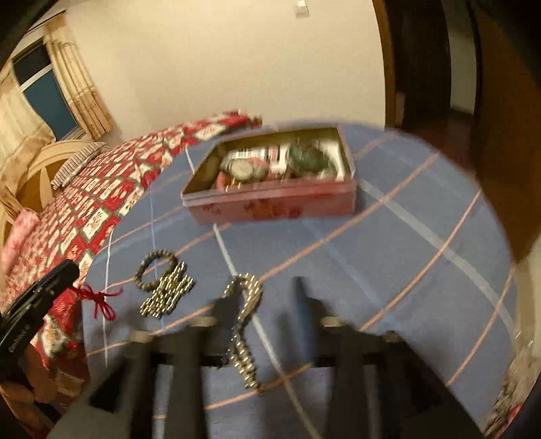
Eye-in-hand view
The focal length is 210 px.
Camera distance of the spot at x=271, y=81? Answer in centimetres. 115.3 cm
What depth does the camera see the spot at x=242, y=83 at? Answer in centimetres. 122.9 cm
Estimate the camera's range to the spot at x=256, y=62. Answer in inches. 41.8 in
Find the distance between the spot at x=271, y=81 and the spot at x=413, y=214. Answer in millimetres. 1401 mm
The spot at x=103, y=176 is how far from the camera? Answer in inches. 25.8 in
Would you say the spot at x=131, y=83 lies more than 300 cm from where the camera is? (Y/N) N
